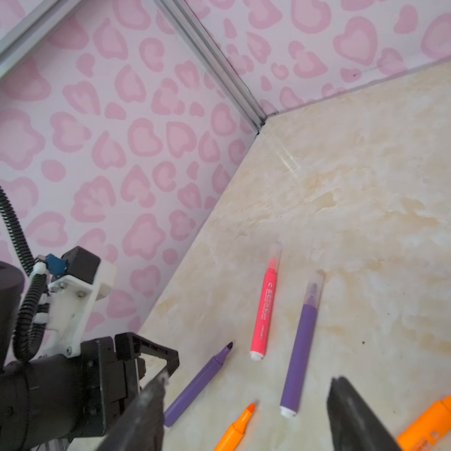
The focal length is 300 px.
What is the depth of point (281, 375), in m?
0.302
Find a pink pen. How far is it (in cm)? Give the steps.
Pixel: (268, 287)
Edges: (256, 361), (274, 243)
Span in the image = √((274 - 256)² + (361 - 243)²) = 119 px
Actual span ≈ 14.0 cm
Distance from the camera = focal length × actual span / span in the image = 300 × 14.0 / 119 = 35.3 cm
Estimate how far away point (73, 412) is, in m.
0.223
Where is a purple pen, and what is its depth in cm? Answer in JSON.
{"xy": [289, 404], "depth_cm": 26.7}
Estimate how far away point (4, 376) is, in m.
0.201
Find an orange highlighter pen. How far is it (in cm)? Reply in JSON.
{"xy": [439, 419], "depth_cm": 19.7}
